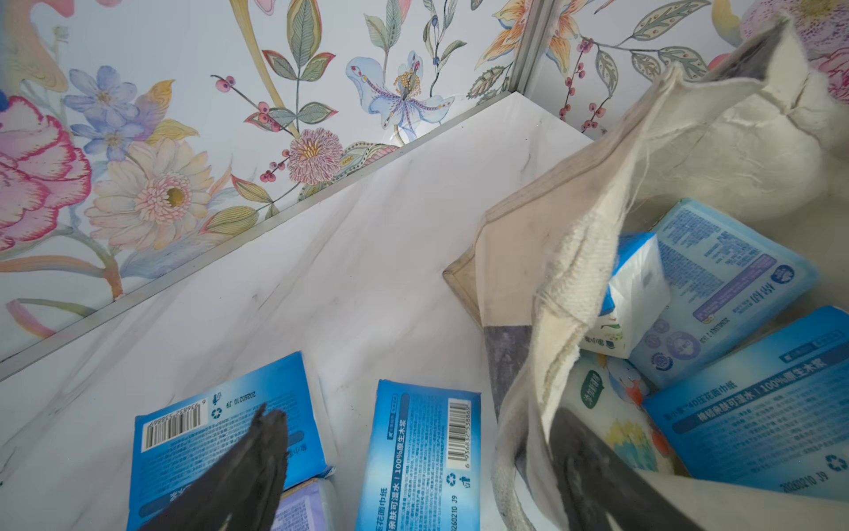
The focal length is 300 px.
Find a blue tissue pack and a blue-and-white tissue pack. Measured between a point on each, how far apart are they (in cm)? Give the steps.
Blue tissue pack: pixel (422, 467), depth: about 22.4 cm
Blue-and-white tissue pack: pixel (735, 277), depth: about 22.4 cm
Offset across the image: about 27.1 cm
Depth offset = 22.4 - 22.4 = 0.0 cm
Distance = sqrt(offset across the image^2 + depth offset^2) = sqrt(27.1^2 + 0.0^2) = 27.1 cm
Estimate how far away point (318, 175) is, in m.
0.466
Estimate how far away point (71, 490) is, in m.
0.262
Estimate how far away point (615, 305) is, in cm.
21.2
